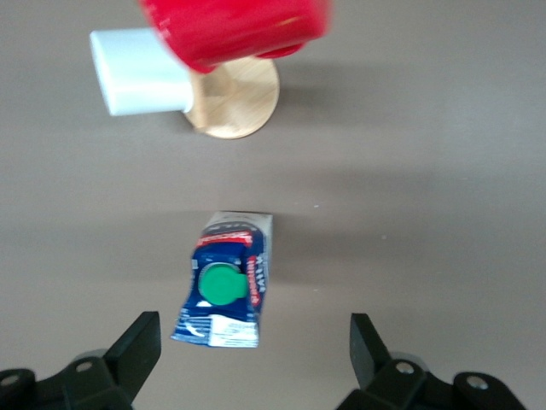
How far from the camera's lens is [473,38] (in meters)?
0.407

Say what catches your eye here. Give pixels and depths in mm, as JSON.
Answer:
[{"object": "red cup", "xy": [235, 31], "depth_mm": 142}]

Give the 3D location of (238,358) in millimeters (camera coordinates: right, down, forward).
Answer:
(-55, 222, 490)

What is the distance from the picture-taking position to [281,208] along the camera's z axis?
0.448 meters

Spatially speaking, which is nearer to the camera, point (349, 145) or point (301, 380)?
point (349, 145)

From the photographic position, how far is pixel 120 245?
0.458 m

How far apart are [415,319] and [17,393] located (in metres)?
0.484

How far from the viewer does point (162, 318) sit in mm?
479

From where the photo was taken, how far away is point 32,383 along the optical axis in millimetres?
100

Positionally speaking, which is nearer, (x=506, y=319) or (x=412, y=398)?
(x=412, y=398)

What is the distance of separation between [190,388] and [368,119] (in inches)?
18.45

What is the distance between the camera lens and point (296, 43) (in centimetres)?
15.6

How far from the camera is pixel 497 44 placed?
0.408 metres

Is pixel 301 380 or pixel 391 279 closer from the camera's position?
pixel 391 279

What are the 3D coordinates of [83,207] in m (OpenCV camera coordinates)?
(-0.263, -0.001, 0.448)

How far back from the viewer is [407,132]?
1.406ft

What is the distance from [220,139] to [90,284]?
27.9 cm

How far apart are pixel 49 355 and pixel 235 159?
16.00 inches
